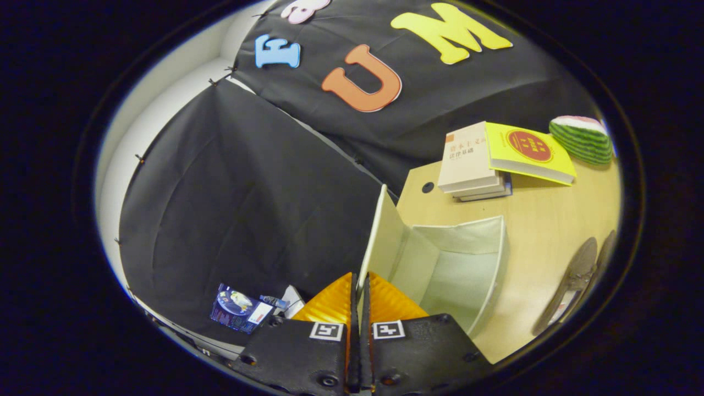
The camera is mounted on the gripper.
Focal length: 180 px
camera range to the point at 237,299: 515 millimetres
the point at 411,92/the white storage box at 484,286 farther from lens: the point at 411,92
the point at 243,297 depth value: 538 millimetres
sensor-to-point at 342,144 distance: 970 millimetres
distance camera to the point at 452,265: 357 millimetres
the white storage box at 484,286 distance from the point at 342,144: 985 millimetres
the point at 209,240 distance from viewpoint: 712 millimetres
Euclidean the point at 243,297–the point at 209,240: 445 millimetres
